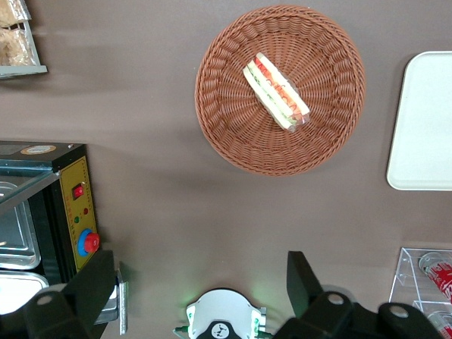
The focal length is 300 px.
finger-to-plastic-wrapped sandwich at (280, 99) gap = 34.8 cm
